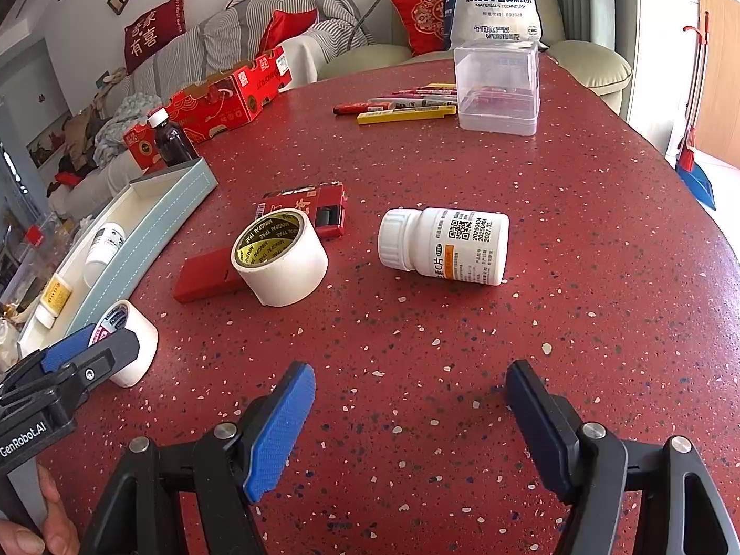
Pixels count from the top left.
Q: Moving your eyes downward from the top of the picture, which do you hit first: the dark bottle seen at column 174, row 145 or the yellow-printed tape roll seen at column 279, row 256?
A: the dark bottle
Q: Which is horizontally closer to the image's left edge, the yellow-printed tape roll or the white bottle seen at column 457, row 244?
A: the yellow-printed tape roll
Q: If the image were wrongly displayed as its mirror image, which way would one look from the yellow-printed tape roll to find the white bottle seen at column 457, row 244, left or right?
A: left
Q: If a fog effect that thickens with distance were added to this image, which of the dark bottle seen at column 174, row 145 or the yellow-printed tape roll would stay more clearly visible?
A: the yellow-printed tape roll
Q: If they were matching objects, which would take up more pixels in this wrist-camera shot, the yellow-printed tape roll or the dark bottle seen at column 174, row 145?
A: the yellow-printed tape roll
